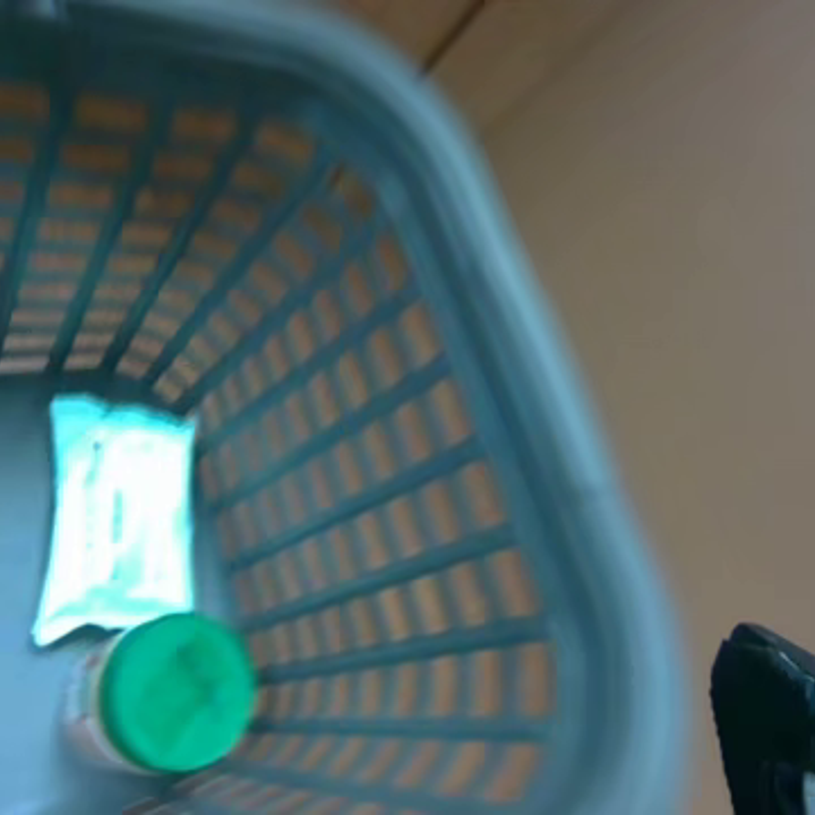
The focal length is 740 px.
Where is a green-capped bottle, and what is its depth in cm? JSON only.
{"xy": [173, 693], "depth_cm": 32.2}
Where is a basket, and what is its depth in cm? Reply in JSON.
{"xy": [483, 277], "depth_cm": 27.9}
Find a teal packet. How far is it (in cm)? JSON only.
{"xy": [118, 519], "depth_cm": 39.2}
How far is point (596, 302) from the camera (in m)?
0.585
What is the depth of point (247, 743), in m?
0.372
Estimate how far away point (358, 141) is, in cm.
28.9
